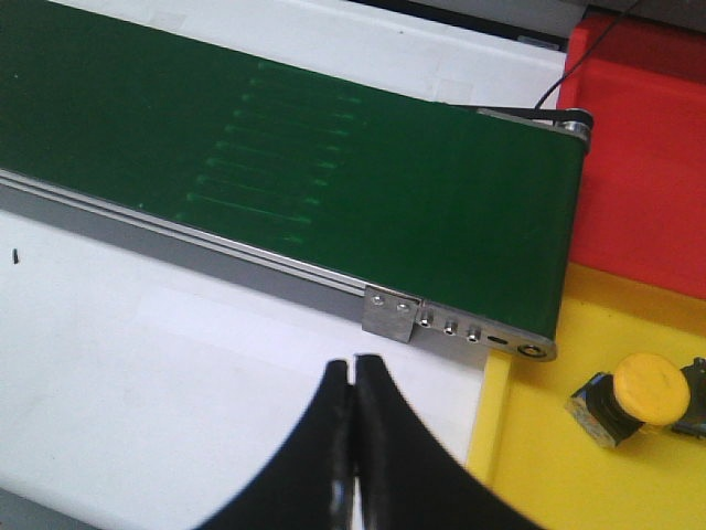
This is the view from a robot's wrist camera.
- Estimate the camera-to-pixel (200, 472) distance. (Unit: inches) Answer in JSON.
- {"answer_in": 13.3}
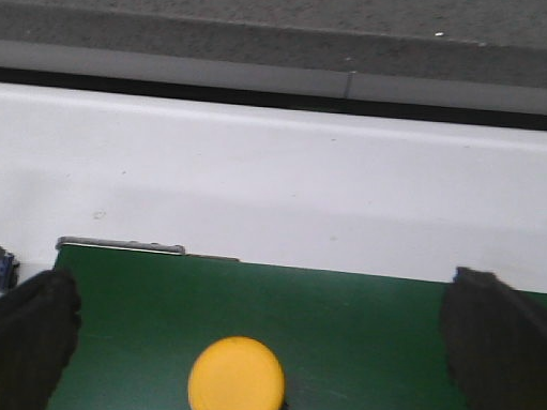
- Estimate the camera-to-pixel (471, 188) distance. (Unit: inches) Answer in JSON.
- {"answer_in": 15.8}
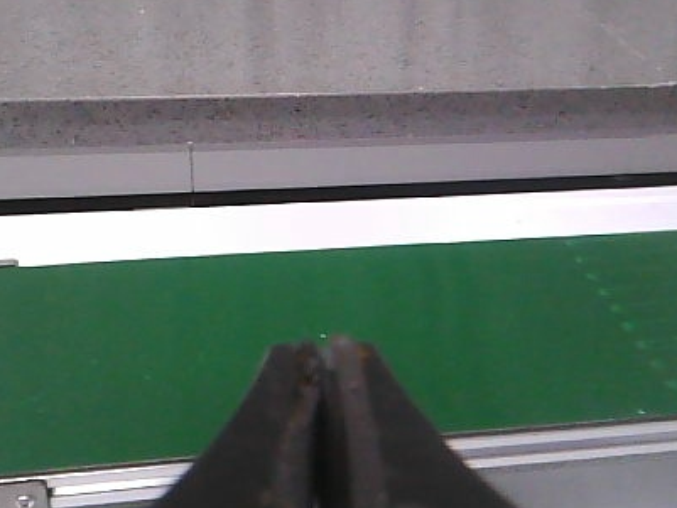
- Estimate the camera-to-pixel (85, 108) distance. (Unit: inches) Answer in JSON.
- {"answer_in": 23.0}
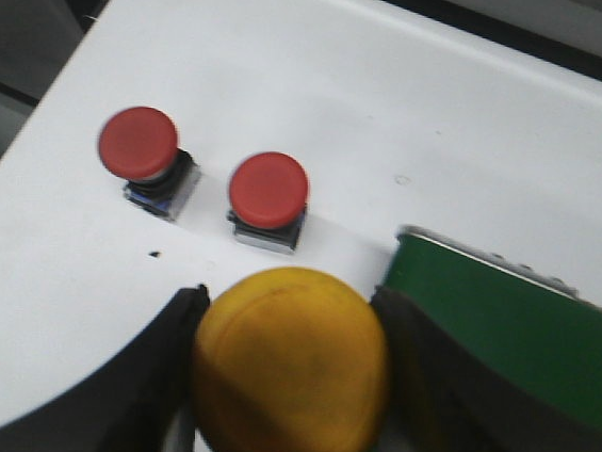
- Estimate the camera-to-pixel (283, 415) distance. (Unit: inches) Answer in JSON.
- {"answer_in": 3.7}
